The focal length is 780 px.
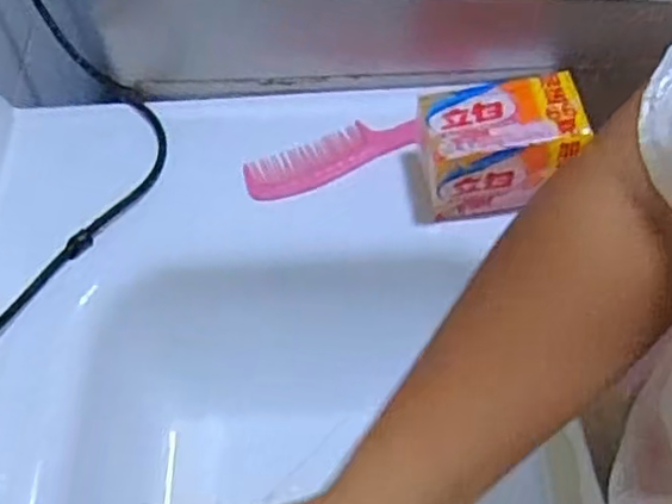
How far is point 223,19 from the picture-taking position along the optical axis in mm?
621

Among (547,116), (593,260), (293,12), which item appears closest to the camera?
(593,260)

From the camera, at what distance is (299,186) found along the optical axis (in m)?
0.62

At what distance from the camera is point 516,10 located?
1.997 feet

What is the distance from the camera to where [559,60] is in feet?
2.10

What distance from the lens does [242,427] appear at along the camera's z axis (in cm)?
62.3

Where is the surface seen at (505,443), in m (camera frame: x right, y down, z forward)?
(0.073, 0.083, 0.329)

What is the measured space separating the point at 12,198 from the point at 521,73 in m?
0.41

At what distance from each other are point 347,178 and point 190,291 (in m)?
0.15

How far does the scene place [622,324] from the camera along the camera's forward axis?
12.69 inches

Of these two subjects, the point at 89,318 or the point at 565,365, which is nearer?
the point at 565,365

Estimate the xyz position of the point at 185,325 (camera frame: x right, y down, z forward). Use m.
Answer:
(-0.113, 0.056, 0.600)

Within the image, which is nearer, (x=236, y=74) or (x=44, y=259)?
(x=44, y=259)

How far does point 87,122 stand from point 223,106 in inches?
4.42

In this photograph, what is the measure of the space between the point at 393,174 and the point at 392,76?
9.3 centimetres

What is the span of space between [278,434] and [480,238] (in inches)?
8.83

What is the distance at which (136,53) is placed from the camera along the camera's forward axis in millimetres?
648

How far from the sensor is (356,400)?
2.058ft

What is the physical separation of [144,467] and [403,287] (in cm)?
23.8

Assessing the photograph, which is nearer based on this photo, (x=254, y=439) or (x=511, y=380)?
(x=511, y=380)

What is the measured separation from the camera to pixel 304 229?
1.985 ft

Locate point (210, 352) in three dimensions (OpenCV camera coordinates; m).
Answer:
(-0.096, 0.077, 0.608)

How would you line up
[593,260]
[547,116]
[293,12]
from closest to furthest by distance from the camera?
[593,260], [547,116], [293,12]
